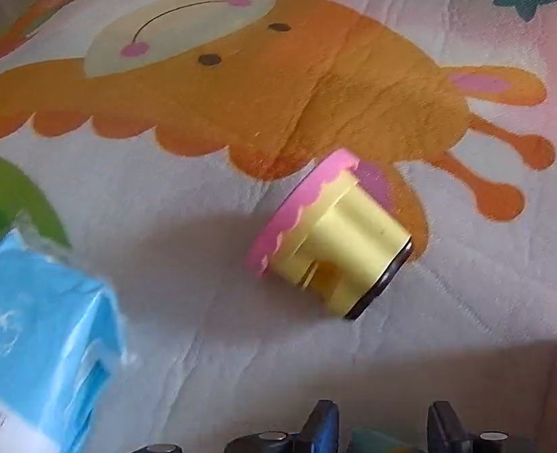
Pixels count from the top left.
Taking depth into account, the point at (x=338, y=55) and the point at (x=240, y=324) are seven inches apart.
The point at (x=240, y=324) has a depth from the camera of eight inches.
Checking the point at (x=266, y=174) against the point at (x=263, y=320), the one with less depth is the point at (x=263, y=320).
